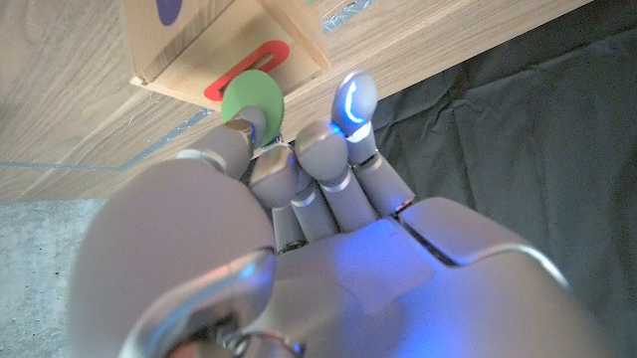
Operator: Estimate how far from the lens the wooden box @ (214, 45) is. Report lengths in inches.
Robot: 4.5 in
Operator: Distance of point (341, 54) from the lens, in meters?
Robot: 0.290 m
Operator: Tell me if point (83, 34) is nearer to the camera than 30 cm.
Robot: yep
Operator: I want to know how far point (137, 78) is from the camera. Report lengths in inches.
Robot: 4.7 in
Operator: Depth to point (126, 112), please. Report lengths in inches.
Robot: 10.9 in
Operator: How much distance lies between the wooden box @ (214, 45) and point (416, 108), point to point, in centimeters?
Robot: 47.5 cm
